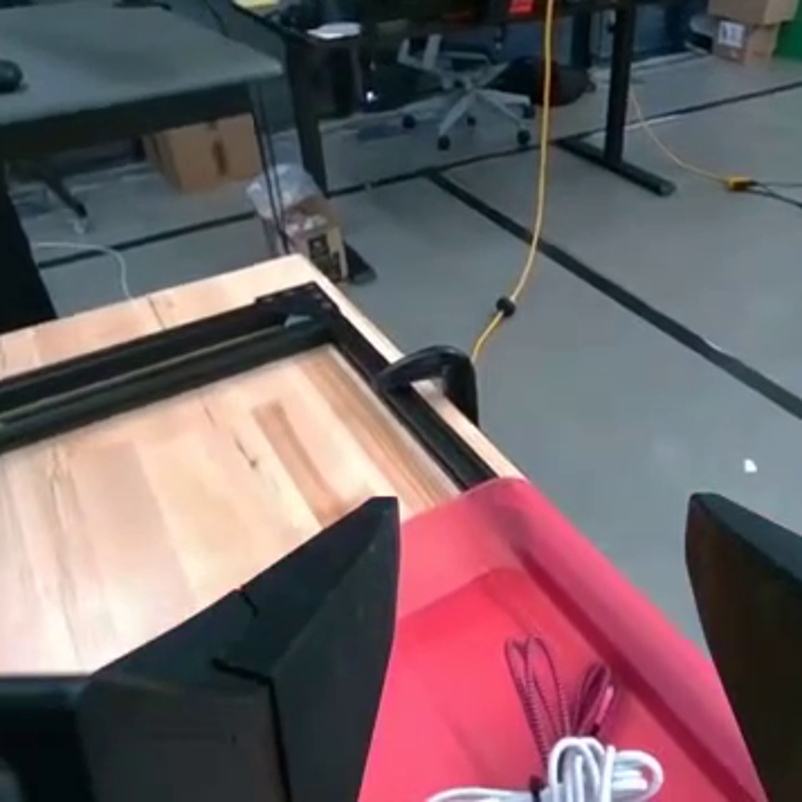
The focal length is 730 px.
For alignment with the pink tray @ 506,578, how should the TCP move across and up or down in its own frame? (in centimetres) right: 0.5 centimetres; down: 20.7 centimetres
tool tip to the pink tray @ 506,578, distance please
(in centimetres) 35.6 centimetres
